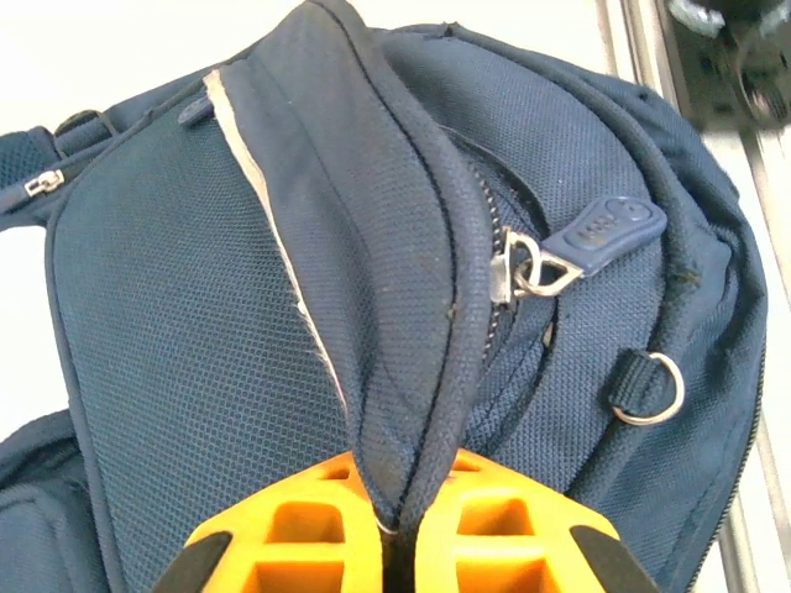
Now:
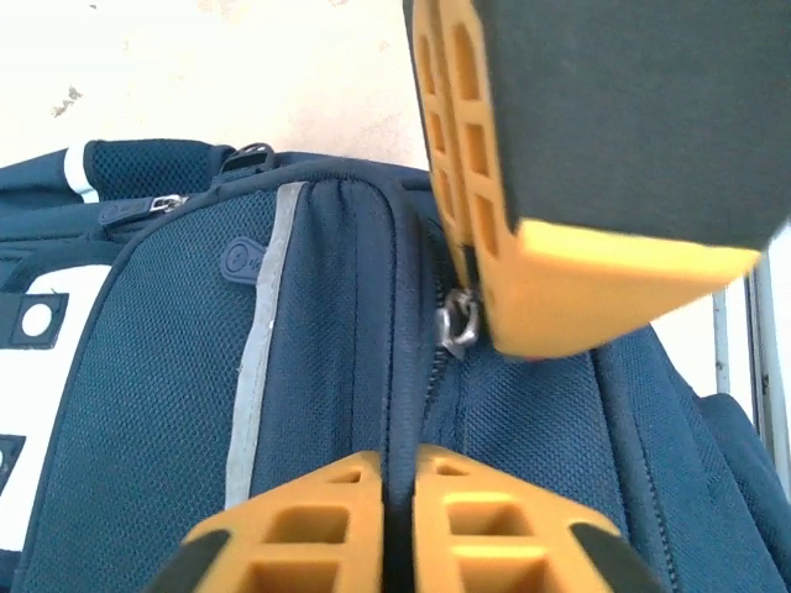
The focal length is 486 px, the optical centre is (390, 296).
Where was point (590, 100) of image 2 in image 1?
out of view
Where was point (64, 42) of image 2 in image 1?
out of view
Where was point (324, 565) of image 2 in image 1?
on the gripper
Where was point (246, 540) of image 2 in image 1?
on the gripper
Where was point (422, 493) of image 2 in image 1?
moved
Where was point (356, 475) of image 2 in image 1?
on the gripper
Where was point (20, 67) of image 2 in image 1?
out of view
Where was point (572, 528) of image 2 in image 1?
on the gripper
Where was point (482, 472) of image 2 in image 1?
on the gripper
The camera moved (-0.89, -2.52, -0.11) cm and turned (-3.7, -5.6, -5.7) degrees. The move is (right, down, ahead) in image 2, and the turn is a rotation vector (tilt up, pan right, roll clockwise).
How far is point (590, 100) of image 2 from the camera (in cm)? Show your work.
In image 1: out of view, so can't triangulate
Estimated depth ≈ 5.1 cm
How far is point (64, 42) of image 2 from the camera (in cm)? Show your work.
In image 1: out of view, so can't triangulate
Estimated depth ≈ 39.5 cm
